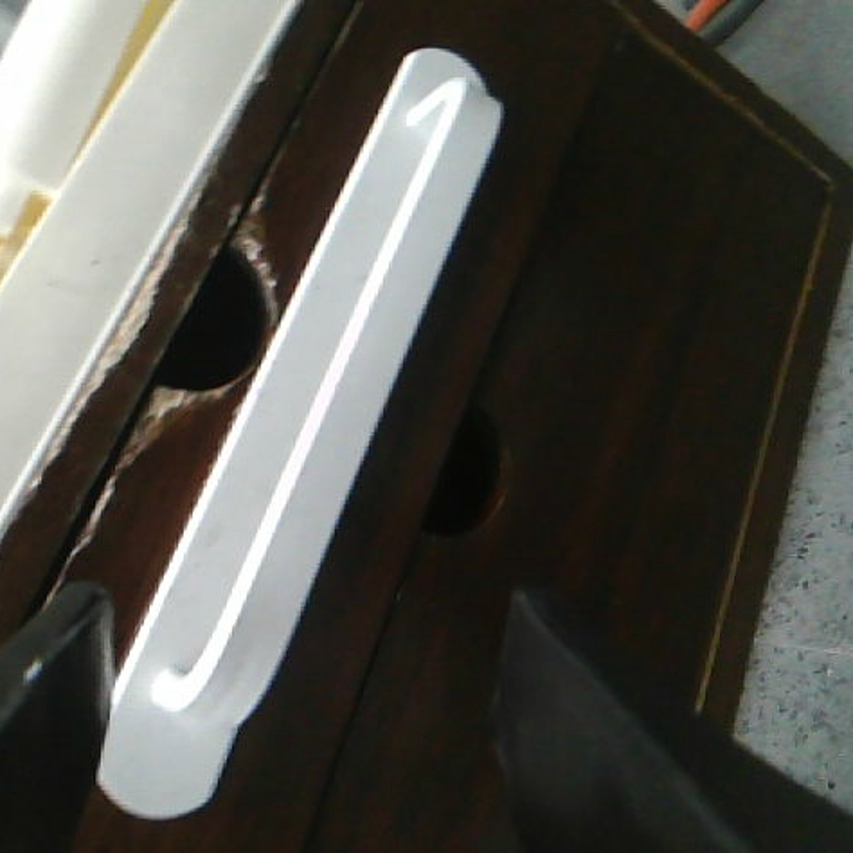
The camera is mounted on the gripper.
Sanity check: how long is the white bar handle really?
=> about 19.3 centimetres
